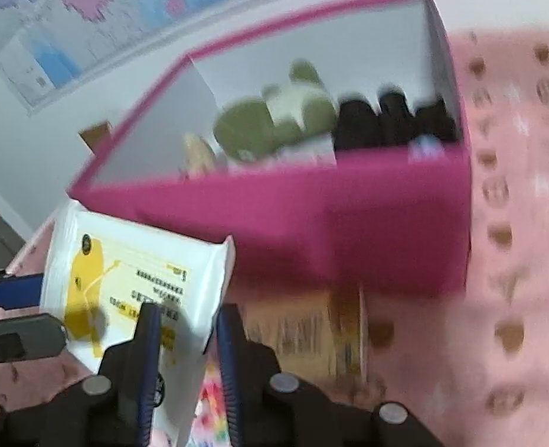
Is the surface at (488, 228) located more distant from the camera compared to the surface at (228, 61)? Reply YES or NO.
NO

Could you work out the distance between the surface at (157, 4) and the surface at (144, 152), in mm? Digits only.
214

Verify: the surface at (26, 268) has smaller depth from the camera than the surface at (144, 152). Reply YES or NO.
NO

